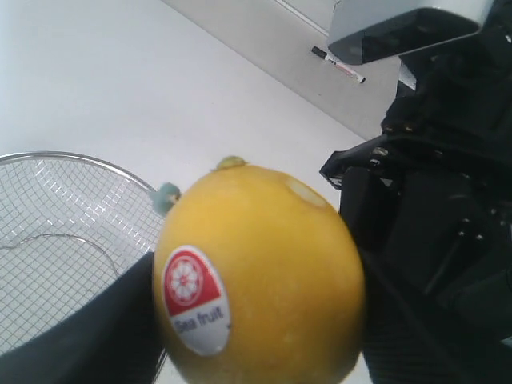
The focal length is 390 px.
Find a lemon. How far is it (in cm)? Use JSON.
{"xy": [258, 279], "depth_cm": 7.9}
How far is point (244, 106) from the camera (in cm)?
61.5
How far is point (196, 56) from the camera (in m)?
0.639
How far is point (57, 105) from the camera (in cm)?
44.6
